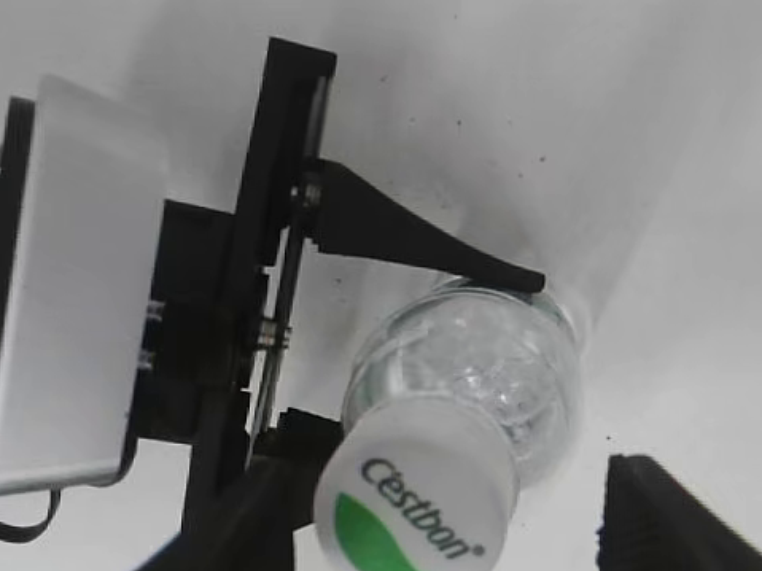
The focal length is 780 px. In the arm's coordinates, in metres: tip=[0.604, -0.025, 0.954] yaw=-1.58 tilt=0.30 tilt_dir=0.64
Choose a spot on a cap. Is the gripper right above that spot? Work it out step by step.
Cap: at (414, 501)
Spot straight below the gripper: (449, 516)
Offset right in the image ≈ -0.005 m
Offset up in the image ≈ 0.003 m
Image right, in the arm's axes = (cos(yaw), sin(yaw)) = (cos(-1.58), sin(-1.58)) = (-0.009, -1.000)
Image up, in the arm's axes = (-sin(yaw), cos(yaw)) = (1.000, -0.009)
Move = offset right · image right + offset up · image up = -0.005 · (-0.009, -1.000) + 0.003 · (1.000, -0.009) = (0.003, 0.005) m
New position = tip + move = (0.604, -0.025) + (0.003, 0.005) = (0.607, -0.020) m
Length of the move = √(0.003² + 0.005²) = 0.006 m
Lined up (within 0.02 m)? 0.006 < 0.02, so yes
